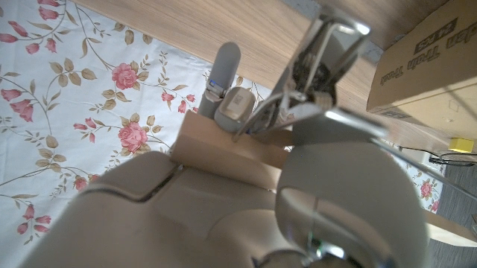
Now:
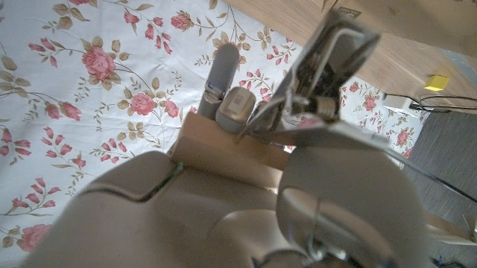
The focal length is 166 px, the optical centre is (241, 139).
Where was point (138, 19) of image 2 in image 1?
[173, 97]
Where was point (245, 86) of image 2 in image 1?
hidden
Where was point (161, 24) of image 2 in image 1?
[193, 100]
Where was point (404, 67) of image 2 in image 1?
[423, 130]
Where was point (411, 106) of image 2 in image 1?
[430, 160]
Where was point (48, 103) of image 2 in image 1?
[79, 176]
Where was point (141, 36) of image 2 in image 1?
[175, 110]
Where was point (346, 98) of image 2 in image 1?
hidden
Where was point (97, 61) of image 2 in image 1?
[131, 135]
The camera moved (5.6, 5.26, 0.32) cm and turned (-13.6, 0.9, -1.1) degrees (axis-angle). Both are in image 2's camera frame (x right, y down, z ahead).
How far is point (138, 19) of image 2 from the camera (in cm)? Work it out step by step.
In image 1: (173, 97)
Lens distortion: small, but non-square pixels can throw off triangulation
Estimated depth ≈ 35.1 cm
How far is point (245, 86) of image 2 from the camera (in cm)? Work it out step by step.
In image 1: hidden, so can't triangulate
Estimated depth ≈ 47.1 cm
